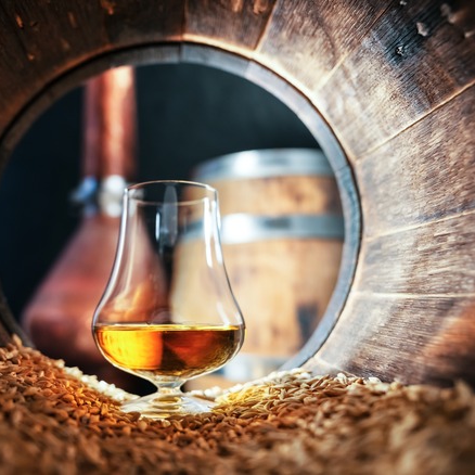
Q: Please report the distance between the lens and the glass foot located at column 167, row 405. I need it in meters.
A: 0.366 meters
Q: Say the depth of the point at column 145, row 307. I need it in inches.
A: 15.2 inches
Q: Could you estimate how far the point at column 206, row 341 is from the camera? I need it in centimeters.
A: 36.3 centimeters
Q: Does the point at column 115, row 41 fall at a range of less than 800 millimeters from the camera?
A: yes
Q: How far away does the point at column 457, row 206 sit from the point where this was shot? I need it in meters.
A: 0.318 meters
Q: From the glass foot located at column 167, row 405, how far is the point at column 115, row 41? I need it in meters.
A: 0.186 meters
